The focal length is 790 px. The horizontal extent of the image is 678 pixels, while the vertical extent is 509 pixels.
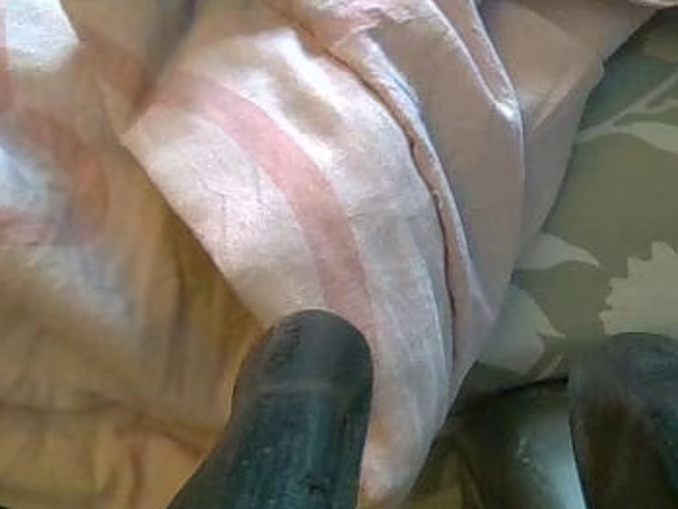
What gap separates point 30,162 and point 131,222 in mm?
31

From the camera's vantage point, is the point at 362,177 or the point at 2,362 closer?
the point at 362,177

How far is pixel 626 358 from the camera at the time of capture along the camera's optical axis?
0.294 ft

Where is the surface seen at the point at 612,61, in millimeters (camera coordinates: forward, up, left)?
(255, 63, -90)

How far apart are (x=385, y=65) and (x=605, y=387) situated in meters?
0.124

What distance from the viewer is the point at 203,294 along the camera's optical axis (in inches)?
8.65

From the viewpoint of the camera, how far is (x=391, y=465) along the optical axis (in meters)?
0.188

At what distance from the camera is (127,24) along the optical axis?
21.7cm

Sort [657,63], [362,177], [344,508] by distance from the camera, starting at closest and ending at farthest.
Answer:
[344,508] < [362,177] < [657,63]

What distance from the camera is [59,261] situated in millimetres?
210

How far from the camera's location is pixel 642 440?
7.3 cm

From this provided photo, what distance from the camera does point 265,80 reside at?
19.8 centimetres

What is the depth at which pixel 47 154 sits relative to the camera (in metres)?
0.217

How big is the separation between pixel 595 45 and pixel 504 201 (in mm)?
55

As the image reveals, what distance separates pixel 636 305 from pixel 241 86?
0.150 metres

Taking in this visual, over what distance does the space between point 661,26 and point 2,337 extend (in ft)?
0.727

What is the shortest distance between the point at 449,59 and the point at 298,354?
0.424ft

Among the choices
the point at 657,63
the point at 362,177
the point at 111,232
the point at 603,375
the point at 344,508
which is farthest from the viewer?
the point at 657,63

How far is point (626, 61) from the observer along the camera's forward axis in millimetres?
254

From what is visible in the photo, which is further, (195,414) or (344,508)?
(195,414)

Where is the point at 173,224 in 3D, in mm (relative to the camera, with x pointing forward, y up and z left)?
(218, 8, 45)

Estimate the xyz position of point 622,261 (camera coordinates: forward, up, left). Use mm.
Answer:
(256, -2, -95)

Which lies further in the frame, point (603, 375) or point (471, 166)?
point (471, 166)
